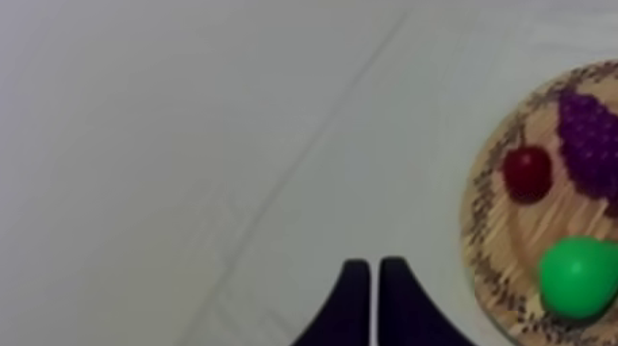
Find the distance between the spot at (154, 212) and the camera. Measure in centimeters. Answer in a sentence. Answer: The spot at (154, 212) has a depth from the camera of 67.6 cm.
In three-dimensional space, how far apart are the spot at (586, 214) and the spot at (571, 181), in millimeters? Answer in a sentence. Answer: In the real scene, the spot at (586, 214) and the spot at (571, 181) are separated by 38 mm, point to point.
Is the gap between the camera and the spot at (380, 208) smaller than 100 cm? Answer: yep
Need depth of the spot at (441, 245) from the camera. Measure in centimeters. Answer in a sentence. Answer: The z-distance from the camera to the spot at (441, 245) is 55.9 cm.
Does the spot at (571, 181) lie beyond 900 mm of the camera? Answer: nope
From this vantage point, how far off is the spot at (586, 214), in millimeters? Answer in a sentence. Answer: In camera coordinates, the spot at (586, 214) has a depth of 462 mm.
